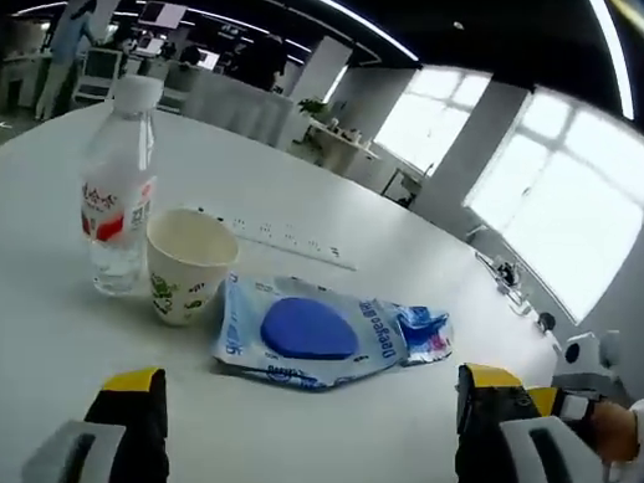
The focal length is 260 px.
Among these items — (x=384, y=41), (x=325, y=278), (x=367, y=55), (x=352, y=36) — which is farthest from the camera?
(x=367, y=55)

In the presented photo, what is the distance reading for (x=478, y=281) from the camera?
2.782 ft

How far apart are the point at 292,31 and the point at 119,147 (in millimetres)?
6252

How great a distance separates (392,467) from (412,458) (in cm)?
2.9

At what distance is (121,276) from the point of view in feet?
0.55

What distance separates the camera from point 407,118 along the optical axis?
3.70 meters

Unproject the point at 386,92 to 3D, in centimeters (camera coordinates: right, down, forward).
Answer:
(122.5, -283.2, 429.7)

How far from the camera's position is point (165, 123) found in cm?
60.3

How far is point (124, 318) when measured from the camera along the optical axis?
16.6 cm

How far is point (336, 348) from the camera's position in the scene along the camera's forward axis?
0.25 m

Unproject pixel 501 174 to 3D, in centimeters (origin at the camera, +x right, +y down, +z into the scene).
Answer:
(184.3, -71.2, 217.2)

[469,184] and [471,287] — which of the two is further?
[469,184]

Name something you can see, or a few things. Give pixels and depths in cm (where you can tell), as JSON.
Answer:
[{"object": "paper cup", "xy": [189, 265], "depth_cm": 15.3}, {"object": "clear water bottle", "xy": [118, 184]}, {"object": "white table", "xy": [6, 333]}, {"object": "white power strip", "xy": [279, 236], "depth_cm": 39.9}]

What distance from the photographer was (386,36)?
310.5cm

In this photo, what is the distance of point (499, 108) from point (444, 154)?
0.96m

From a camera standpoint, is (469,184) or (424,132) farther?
(424,132)

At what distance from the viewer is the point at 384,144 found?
4.03 metres

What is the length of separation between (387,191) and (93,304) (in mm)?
3302
